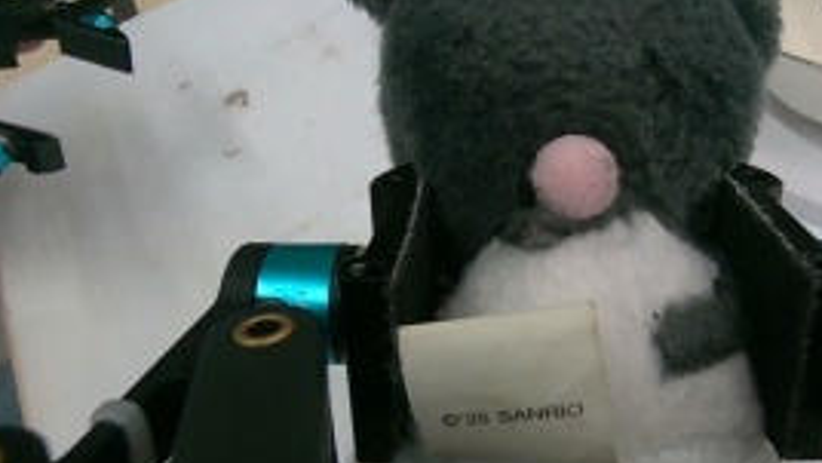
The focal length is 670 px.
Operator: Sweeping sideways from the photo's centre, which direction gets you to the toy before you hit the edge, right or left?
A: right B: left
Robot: A
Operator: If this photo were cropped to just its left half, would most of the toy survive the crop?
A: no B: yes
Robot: A
